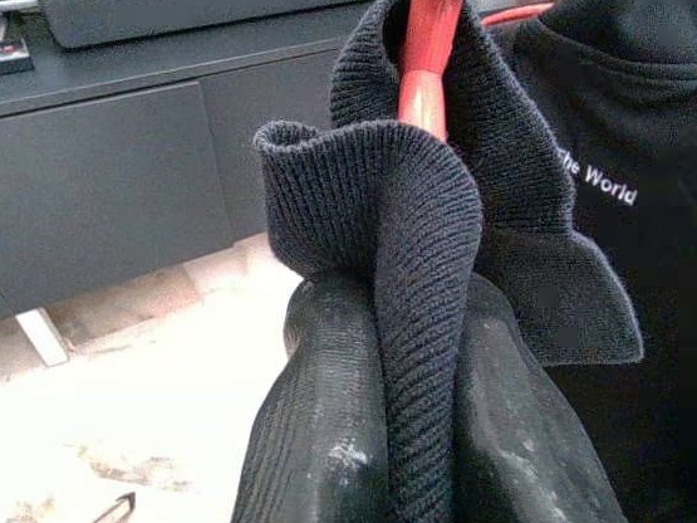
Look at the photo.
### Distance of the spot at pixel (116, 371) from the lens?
About 40.1 in

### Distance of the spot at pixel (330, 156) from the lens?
About 2.8 in

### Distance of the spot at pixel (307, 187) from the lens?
About 3.0 in

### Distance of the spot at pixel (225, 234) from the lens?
About 37.2 in

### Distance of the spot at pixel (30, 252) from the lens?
About 31.1 in

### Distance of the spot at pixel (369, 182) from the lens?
About 2.9 in

